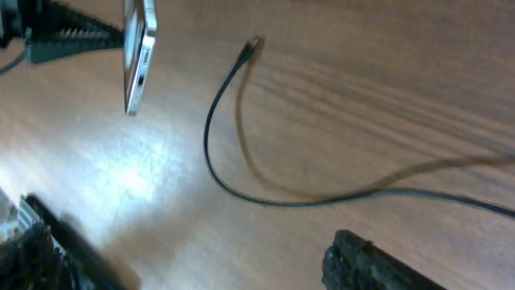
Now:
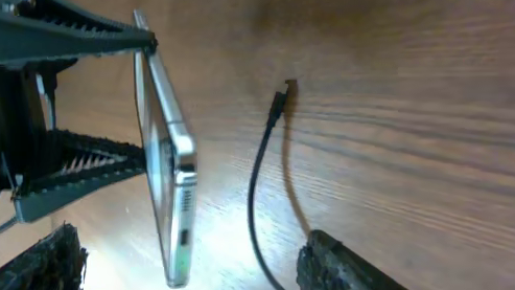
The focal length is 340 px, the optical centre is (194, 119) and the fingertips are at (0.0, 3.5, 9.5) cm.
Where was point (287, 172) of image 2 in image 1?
[240, 103]
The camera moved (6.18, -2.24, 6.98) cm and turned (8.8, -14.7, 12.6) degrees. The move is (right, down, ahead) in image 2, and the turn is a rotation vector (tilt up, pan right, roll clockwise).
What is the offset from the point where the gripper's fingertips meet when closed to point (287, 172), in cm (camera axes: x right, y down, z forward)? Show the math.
Match in image 1: (240, 103)
Lens distortion: small
With the camera's turn undone = (240, 103) rotated by (-8.8, 14.7, -12.6) degrees = (335, 135)
Shift in x = 335 - 287 = 48 px
Pixels from centre = 335 - 194 = 141 px
Depth = (focal length * move right - pixels from centre * move ahead) / shift = (340 * 6.18 - 141 * 6.98) / 48 = (2101.2 - 984.18) / 48 = 1117.02 / 48 = 23.3 cm
Right of the camera = (x - centre x) * depth / focal length = (287 - 194) * 23.3 / 340 = 6.4 cm
Down from the camera = (y - centre y) * depth / focal length = (172 - 119) * 23.3 / 340 = 3.6 cm
From the fingertips = (right, down, depth) - fingertips = (6.4, 3.6, 23.3) - (0.0, 3.5, 9.5) = (6.4, 0.1, 13.8) cm
Is that point where the fingertips would close? no
